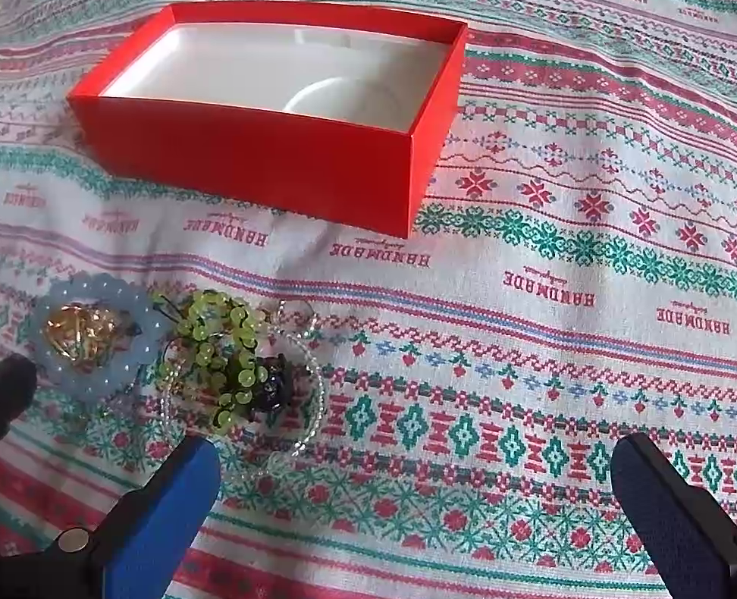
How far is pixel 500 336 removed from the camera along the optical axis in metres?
0.176

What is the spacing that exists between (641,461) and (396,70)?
188 millimetres

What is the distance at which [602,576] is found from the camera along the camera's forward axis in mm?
123

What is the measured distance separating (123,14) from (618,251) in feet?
1.316

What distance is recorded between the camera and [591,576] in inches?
4.86

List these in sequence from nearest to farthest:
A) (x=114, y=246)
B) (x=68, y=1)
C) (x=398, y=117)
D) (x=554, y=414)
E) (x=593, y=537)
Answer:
(x=593, y=537) < (x=554, y=414) < (x=398, y=117) < (x=114, y=246) < (x=68, y=1)

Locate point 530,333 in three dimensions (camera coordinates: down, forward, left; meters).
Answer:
(0.013, 0.176, -0.063)

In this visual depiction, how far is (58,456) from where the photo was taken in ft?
0.499

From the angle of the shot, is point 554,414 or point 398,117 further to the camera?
point 398,117

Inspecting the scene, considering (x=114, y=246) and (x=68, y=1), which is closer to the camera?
(x=114, y=246)

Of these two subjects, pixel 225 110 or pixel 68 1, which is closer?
pixel 225 110

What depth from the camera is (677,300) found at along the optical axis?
0.578 ft

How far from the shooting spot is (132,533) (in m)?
0.068

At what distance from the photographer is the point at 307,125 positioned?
0.517 ft

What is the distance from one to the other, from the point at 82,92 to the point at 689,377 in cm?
31.6

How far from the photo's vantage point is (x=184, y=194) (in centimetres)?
21.6

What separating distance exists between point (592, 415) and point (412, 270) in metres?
0.091

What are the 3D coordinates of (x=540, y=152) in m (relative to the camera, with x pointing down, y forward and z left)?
(-0.076, 0.219, -0.086)

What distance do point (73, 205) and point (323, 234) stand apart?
0.473 ft

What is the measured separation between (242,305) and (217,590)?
0.109 meters

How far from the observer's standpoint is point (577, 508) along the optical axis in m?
0.138

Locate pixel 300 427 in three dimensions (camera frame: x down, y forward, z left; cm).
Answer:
(4.5, 16.0, 2.5)

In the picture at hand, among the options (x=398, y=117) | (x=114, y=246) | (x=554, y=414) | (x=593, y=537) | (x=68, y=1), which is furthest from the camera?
(x=68, y=1)
